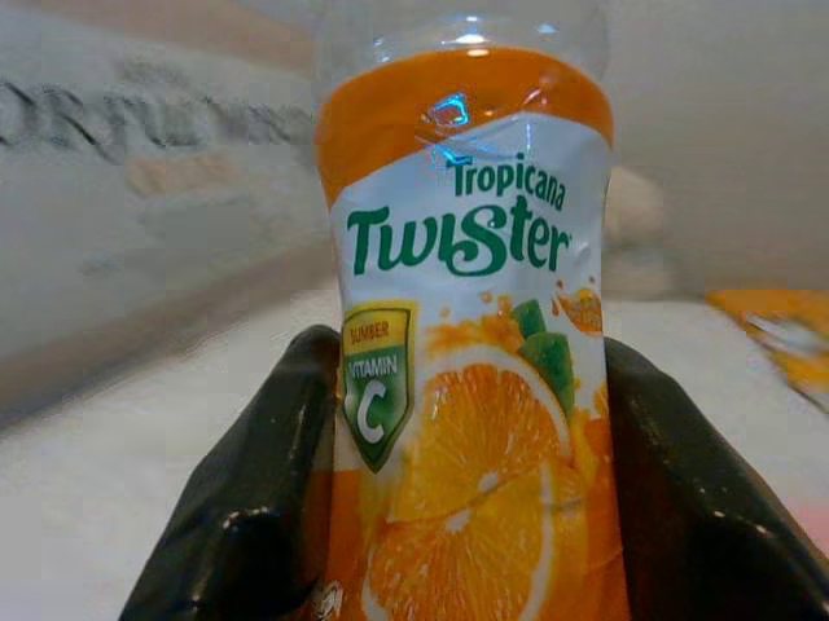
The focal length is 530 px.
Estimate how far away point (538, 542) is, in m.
0.066
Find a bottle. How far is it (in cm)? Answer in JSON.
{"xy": [466, 298], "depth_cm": 7.1}
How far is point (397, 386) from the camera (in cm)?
7.1
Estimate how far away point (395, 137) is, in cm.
7.6
